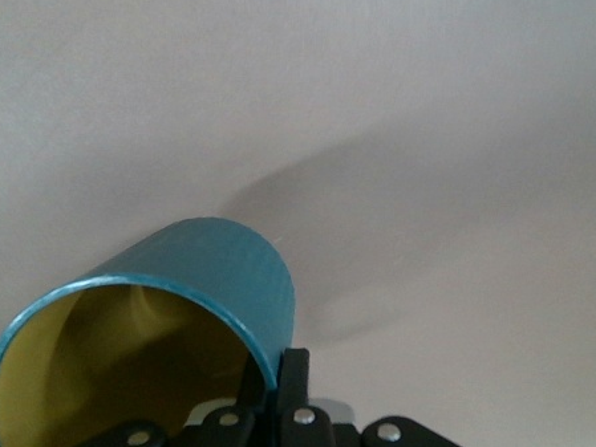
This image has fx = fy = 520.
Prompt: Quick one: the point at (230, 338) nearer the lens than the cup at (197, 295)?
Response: no

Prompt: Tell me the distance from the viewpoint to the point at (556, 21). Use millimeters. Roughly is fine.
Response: 240

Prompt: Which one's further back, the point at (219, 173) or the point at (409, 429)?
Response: point at (219, 173)

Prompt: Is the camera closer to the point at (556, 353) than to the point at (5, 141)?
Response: no

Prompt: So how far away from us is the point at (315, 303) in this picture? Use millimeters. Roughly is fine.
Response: 280

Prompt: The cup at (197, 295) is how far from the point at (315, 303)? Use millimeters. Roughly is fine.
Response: 156

